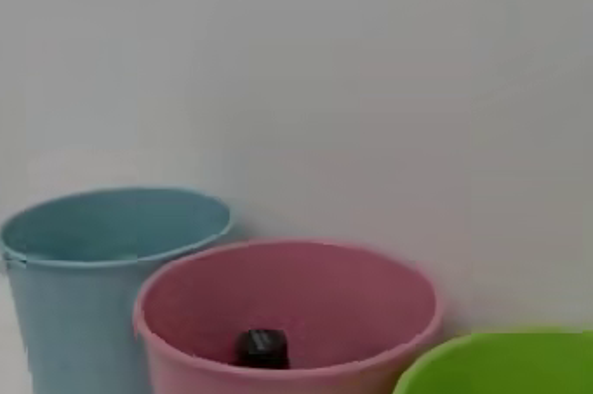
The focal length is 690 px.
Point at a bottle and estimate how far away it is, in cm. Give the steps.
Position in the image: (253, 348)
Edge pixels: (235, 348), (287, 348)
Span in pixels = 287 − 235 = 52 px
True span ≈ 3.4 cm
Depth = focal length × true span / span in pixels = 690 × 3.4 / 52 = 45.1 cm
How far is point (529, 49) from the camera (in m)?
0.345
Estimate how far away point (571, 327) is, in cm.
37.4
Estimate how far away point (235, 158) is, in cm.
52.7
